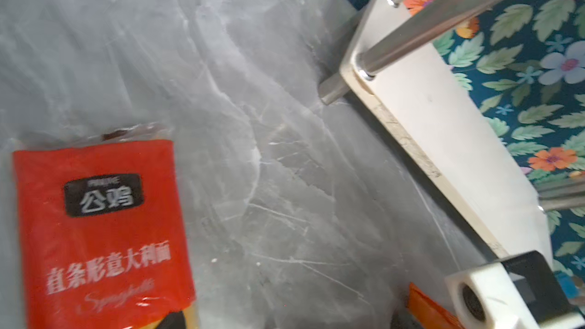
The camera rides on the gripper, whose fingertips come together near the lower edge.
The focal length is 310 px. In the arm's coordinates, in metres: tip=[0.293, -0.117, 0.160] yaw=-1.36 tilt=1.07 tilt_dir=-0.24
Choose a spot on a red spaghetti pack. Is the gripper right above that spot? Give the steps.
Red spaghetti pack: pixel (130, 299)
Where the gripper would land: (150, 317)
Gap right in the picture ≈ -0.019 m
Gap up in the picture ≈ 0.009 m
Picture right, in the arm's axes = (cos(yaw), sin(yaw)) = (cos(-1.36), sin(-1.36)) = (0.209, -0.978)
Picture up, in the arm's axes = (-sin(yaw), cos(yaw)) = (0.978, 0.209)
Move = gap right · picture right + gap up · picture up = -0.019 · (0.209, -0.978) + 0.009 · (0.978, 0.209) = (0.005, 0.020) m
Target = tip + move = (0.293, -0.117) + (0.005, 0.020) = (0.298, -0.097) m
Distance to move = √(0.005² + 0.020²) = 0.021 m
Lined up (within 0.02 m)? 0.021 ≥ 0.02, so no
